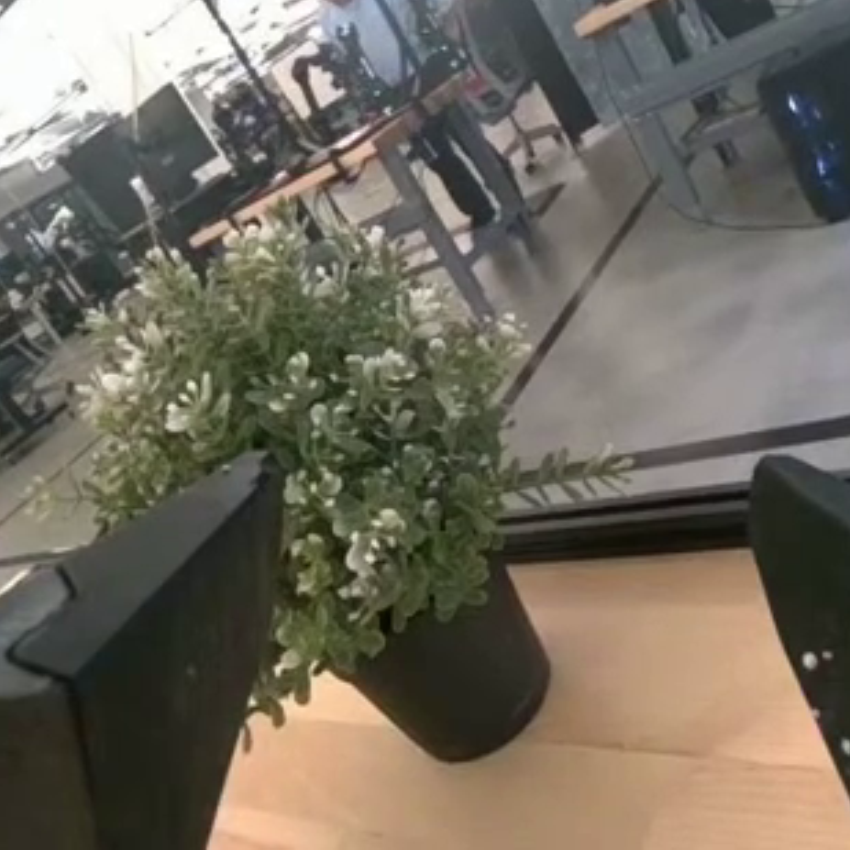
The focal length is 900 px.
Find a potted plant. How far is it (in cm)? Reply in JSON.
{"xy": [325, 455], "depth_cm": 27.0}
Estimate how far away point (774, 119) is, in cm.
203.9
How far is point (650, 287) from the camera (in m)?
2.447
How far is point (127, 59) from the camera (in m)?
3.083
